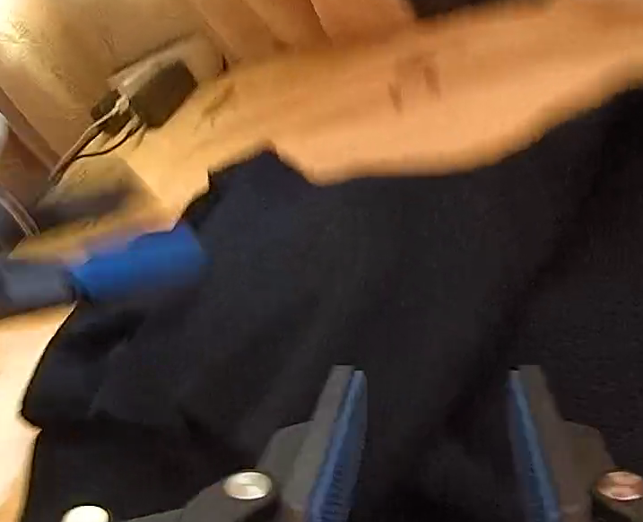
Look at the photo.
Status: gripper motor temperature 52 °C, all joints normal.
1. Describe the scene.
A large piece of dark cloth lies on a light wooden surface, with the open jaws of a gripper above it at the bottom of the view. A blurry blue and dark tool-like object reaches in from the left. Cables run to a black plug or adapter in the upper left.
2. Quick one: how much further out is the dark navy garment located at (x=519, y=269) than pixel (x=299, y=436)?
0.067 m
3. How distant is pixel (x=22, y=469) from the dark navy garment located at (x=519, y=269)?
0.343 m
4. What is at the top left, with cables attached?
A black plug or power adapter
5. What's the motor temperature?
52 °C
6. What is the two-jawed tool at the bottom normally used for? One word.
Gripping
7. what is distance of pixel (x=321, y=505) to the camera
0.080 m
